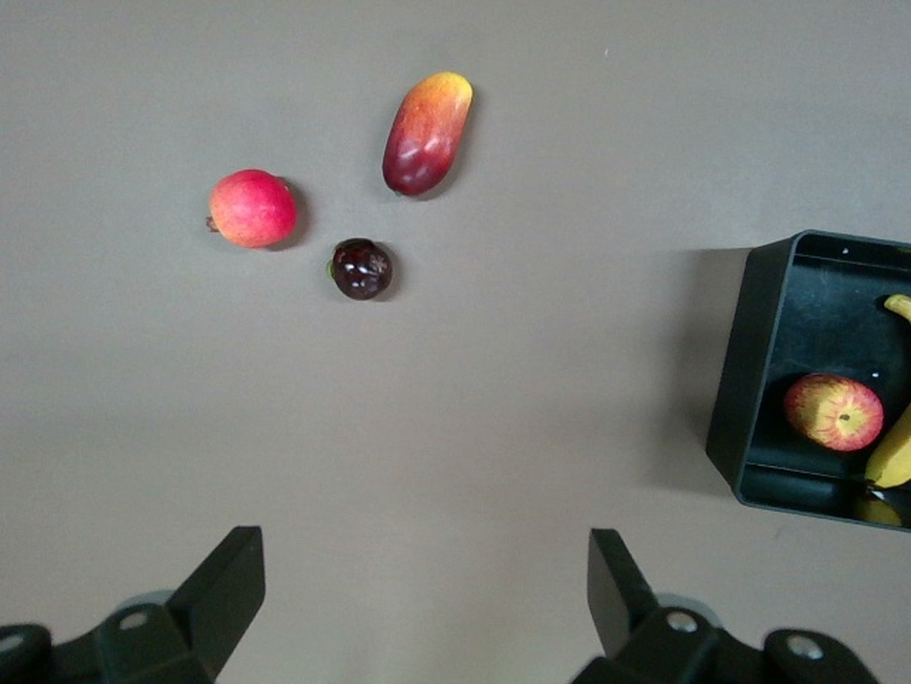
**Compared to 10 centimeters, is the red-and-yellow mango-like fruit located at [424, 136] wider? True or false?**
false

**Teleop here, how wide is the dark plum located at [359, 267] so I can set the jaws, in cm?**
roughly 6.2 centimeters

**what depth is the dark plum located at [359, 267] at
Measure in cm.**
roughly 53.1 centimeters

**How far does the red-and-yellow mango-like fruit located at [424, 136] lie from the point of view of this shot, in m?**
roughly 0.502 meters

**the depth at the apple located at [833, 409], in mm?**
roughly 498 millimeters

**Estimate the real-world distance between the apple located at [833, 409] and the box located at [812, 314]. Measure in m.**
roughly 0.106 meters

